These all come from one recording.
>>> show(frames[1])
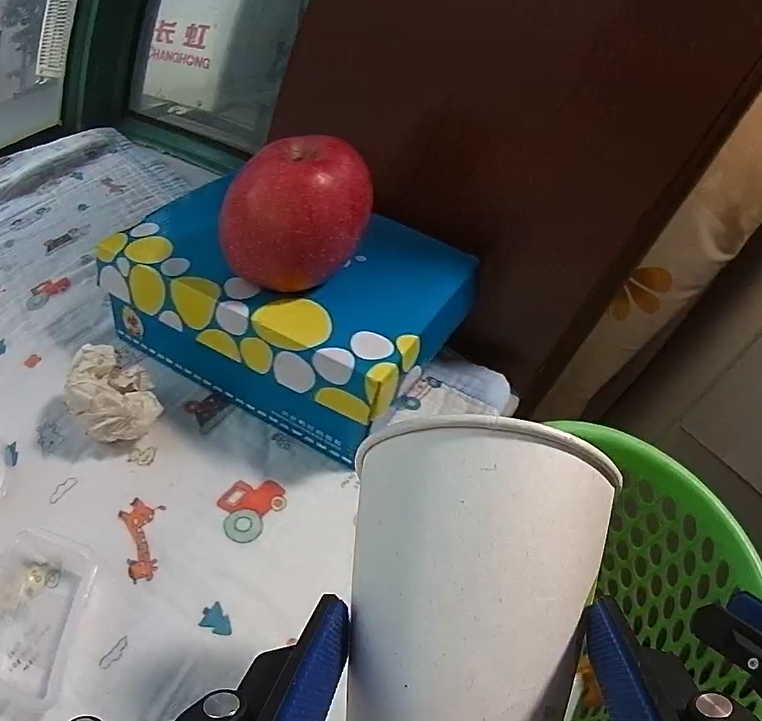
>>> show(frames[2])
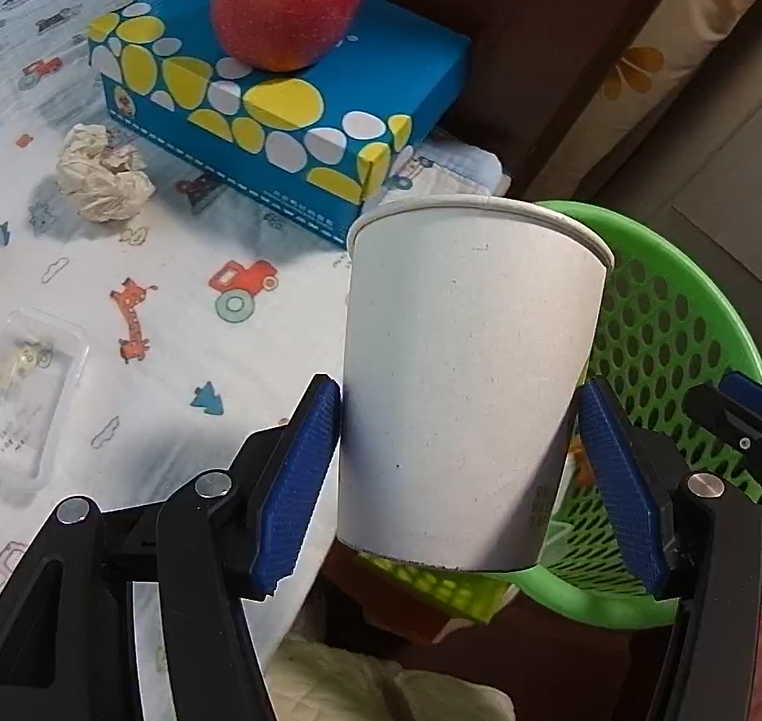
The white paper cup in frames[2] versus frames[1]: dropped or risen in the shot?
Risen.
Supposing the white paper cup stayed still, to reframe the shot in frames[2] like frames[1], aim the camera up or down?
Up.
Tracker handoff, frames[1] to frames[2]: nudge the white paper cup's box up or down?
Up.
